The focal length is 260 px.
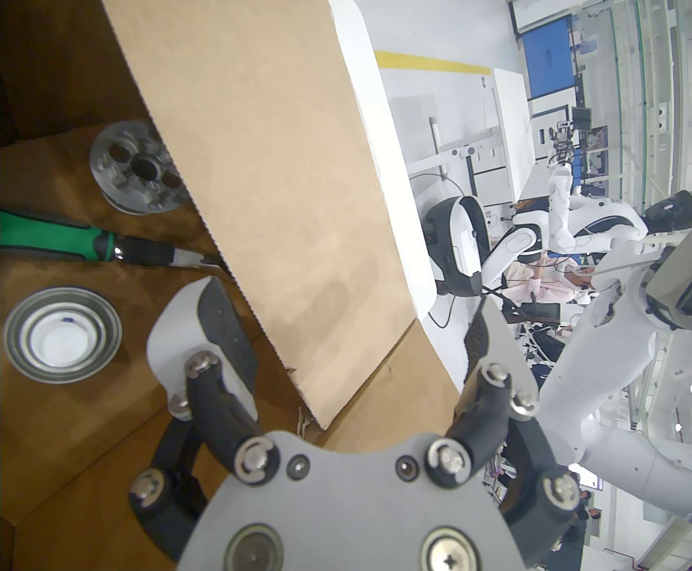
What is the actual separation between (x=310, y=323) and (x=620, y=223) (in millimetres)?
1832

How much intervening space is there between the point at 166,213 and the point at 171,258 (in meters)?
0.04

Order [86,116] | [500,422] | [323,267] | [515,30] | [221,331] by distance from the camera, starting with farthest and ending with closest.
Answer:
[515,30] → [86,116] → [323,267] → [221,331] → [500,422]

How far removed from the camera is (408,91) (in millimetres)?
1782

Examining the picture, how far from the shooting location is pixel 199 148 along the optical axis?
9.9 centimetres

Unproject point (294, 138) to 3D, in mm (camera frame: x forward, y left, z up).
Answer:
(129, 29, 75)

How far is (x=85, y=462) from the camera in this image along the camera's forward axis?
0.17m

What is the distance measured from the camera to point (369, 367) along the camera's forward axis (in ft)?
0.58

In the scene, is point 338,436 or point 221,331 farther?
point 338,436

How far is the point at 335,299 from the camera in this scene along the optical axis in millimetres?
153

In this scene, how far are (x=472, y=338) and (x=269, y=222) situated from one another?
0.10 metres

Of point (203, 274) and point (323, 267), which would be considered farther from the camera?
point (203, 274)

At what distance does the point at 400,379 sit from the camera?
0.637 feet

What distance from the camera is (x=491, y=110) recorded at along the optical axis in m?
3.09

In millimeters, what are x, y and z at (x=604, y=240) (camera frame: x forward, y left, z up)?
(1245, -1286, 228)

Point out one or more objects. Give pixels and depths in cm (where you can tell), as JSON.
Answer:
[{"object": "green-handled screwdriver", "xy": [55, 238]}, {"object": "grey metal wheel", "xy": [135, 166], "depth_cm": 15.5}, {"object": "round metal tin", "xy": [61, 335]}]

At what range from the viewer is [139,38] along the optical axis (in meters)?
0.08
